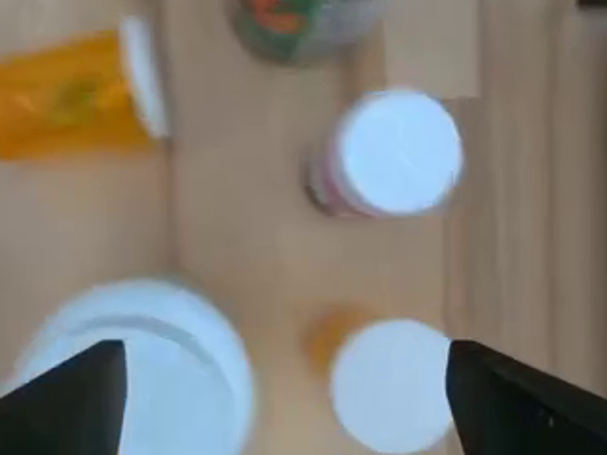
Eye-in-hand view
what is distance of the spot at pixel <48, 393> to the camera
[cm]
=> About 7.7 cm.
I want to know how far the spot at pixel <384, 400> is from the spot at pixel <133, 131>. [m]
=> The distance is about 0.135 m.
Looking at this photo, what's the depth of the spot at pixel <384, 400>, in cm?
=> The spot at pixel <384, 400> sits about 20.4 cm away.
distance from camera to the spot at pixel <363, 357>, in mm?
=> 203 mm.
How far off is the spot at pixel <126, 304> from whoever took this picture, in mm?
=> 134 mm.
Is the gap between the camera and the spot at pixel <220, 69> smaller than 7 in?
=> no
